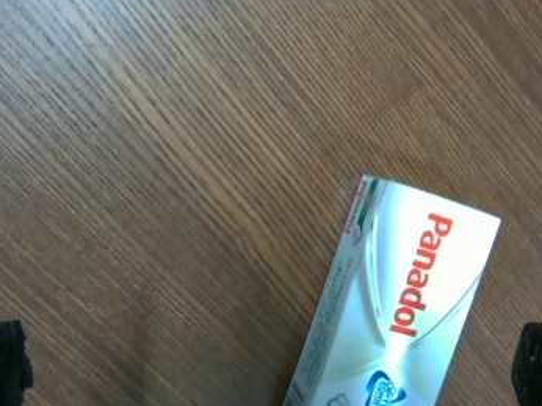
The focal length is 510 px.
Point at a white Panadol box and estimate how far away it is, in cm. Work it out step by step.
Location: (417, 240)
Edge pixels: (317, 309), (452, 356)
Apparent span = √((452 − 317)² + (356 − 309)²) = 143 px
Real span ≈ 5.5 cm
Distance = focal length × real span / apparent span = 510 × 5.5 / 143 = 19.6 cm
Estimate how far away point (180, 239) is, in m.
0.198
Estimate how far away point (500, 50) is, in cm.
21.7
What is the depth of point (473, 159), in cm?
21.8
